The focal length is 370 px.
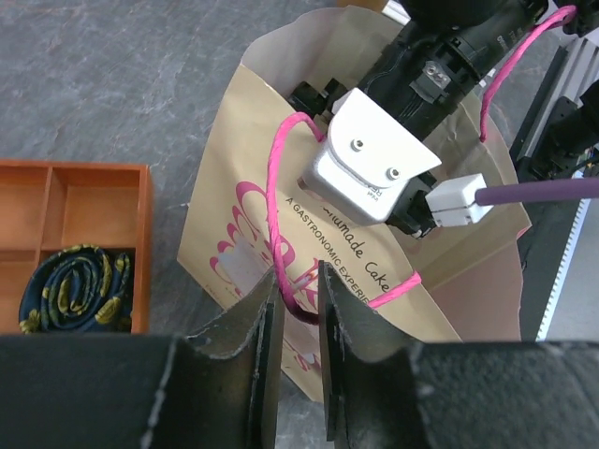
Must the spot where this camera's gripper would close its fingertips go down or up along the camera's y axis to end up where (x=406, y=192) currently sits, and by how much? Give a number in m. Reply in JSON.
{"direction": "up", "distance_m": 0.034}

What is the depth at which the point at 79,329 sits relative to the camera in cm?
30.5

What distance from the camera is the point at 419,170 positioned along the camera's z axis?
0.529ft

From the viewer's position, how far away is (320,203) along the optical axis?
0.175 metres

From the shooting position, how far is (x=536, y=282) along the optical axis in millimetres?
507

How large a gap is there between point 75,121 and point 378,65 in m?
0.380

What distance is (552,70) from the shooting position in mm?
688

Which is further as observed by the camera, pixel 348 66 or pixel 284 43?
pixel 348 66

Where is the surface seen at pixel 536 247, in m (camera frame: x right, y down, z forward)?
(0.337, 0.031, 0.528)

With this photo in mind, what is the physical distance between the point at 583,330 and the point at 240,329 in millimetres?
591

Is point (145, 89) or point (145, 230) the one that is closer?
point (145, 230)

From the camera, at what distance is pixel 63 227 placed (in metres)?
0.382

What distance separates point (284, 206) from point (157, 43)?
0.439 m

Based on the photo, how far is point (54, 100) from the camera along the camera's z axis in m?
0.431

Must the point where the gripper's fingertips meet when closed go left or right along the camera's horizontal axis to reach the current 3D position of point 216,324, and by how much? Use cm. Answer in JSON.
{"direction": "left", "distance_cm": 1.9}

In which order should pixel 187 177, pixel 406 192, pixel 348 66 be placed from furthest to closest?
pixel 187 177 → pixel 348 66 → pixel 406 192

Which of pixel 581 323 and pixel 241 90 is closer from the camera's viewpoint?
pixel 241 90

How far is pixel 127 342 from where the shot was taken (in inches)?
1.40

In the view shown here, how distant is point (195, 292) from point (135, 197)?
0.127 metres

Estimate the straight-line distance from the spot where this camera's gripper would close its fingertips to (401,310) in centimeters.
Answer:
7.0

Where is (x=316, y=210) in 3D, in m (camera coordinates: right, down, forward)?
(0.006, -0.008, 0.175)

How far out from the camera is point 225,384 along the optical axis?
5.9 centimetres

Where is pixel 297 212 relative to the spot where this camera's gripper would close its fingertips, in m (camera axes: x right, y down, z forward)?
(-0.002, -0.025, 0.026)

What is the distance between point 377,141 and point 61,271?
0.997 feet

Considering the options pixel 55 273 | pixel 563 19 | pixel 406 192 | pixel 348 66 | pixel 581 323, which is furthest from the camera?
pixel 581 323

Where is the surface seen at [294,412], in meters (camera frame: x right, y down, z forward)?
(-0.011, 0.195, 0.381)

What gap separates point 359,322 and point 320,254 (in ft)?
0.301
